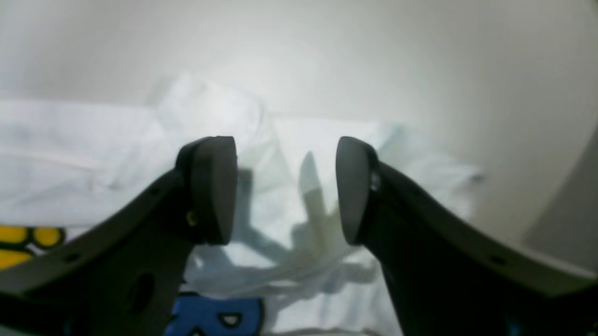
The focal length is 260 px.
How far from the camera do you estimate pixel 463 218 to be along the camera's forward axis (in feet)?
0.660

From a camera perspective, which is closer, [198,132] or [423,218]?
[423,218]

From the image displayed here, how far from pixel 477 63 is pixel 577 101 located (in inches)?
4.81

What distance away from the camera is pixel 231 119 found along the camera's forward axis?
0.151m

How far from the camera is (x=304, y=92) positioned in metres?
0.160

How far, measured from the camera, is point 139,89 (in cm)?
13.6

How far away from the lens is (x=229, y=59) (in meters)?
0.146

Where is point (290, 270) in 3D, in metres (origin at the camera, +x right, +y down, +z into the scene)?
(-0.006, 0.067, 0.168)

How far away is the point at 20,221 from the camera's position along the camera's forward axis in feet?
0.439

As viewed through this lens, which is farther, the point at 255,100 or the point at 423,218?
the point at 255,100

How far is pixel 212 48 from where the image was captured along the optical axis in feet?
0.470

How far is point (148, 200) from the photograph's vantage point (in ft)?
0.242

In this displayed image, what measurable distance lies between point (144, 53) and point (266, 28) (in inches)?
2.66

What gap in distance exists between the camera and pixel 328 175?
170 millimetres

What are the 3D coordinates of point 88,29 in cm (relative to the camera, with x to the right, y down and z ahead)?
(-10.6, -7.0, 12.7)

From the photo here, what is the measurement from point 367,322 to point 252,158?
14.1cm

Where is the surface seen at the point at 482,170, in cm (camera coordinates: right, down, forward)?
(14.5, 0.1, 20.2)

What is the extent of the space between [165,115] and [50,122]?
0.176ft

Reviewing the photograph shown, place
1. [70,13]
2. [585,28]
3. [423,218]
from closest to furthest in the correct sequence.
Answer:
[423,218] → [70,13] → [585,28]

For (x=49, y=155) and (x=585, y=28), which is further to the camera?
(x=585, y=28)

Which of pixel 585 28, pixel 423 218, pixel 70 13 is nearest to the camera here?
pixel 423 218

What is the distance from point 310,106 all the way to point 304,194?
0.186 ft

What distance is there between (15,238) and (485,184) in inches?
12.28
